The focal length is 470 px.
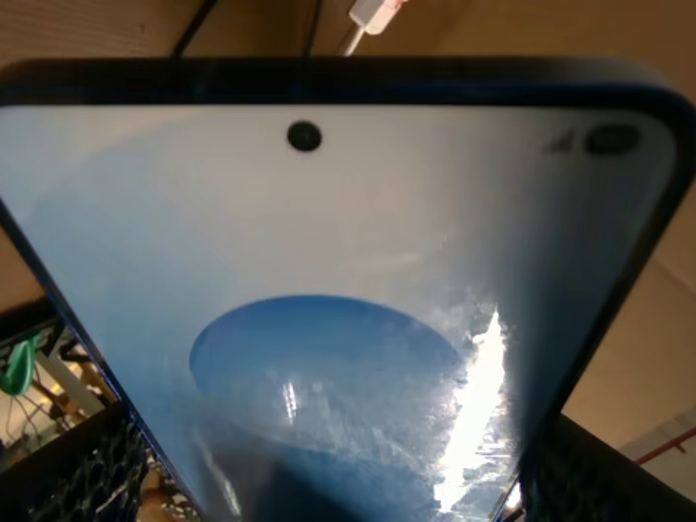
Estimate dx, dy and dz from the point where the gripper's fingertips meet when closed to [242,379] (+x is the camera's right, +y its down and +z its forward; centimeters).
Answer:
(-1.4, -1.4, -1.8)

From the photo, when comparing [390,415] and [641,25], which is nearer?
[390,415]

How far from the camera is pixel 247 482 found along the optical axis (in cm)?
9.4

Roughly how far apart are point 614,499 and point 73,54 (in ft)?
0.949

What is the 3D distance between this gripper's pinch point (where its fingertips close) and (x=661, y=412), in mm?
962

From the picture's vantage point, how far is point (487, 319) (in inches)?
2.59

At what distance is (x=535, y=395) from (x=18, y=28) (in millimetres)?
256

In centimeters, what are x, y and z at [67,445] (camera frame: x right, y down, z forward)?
(-4.3, 2.8, 7.1)

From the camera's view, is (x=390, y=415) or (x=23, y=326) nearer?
(x=390, y=415)

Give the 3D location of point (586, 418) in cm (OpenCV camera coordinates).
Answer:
(45.0, 29.7, 89.2)

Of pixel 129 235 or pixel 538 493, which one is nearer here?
pixel 129 235

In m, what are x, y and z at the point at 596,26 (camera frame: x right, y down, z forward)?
(0.388, -0.366, 0.736)

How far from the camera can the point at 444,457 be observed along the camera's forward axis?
0.284 feet

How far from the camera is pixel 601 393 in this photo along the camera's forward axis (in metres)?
0.871

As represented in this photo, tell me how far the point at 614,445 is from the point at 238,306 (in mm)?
1023

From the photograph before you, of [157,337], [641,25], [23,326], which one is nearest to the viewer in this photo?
[157,337]

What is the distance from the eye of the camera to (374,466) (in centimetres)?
8.9

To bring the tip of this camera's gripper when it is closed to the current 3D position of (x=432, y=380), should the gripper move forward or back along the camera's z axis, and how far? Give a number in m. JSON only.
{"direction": "back", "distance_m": 0.021}

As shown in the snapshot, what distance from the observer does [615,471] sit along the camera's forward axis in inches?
2.64

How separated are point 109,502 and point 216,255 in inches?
2.09

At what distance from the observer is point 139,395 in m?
0.081

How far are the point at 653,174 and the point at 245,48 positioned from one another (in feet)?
1.232

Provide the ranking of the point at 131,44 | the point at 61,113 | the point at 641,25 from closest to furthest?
1. the point at 61,113
2. the point at 131,44
3. the point at 641,25

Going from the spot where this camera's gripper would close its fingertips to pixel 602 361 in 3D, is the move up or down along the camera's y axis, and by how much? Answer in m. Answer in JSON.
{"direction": "down", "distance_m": 0.149}

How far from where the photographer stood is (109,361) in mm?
76

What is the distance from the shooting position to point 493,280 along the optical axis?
62mm

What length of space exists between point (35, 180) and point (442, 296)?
0.053m
